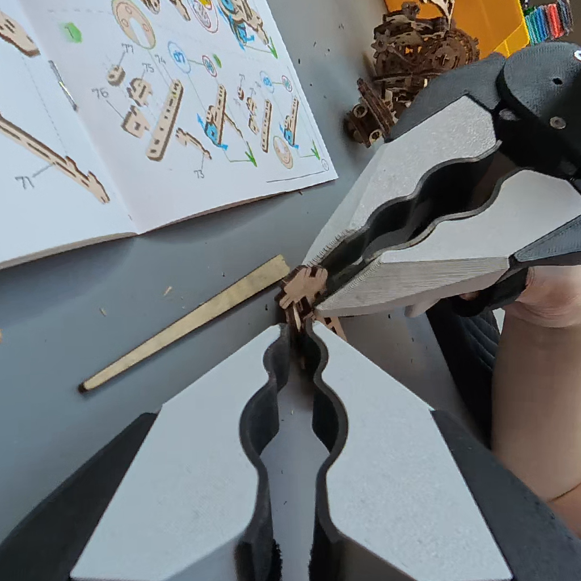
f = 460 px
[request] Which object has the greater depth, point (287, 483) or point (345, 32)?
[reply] point (345, 32)
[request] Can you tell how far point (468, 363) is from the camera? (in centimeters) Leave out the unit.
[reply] 33.6
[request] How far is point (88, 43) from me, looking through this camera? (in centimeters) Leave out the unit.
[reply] 14.2
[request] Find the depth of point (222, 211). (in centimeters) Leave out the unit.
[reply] 17.5
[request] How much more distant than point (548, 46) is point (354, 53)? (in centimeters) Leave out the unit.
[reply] 16.4
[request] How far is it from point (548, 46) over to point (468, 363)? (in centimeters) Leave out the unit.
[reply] 20.6
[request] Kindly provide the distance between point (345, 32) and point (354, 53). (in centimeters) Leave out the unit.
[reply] 1.4
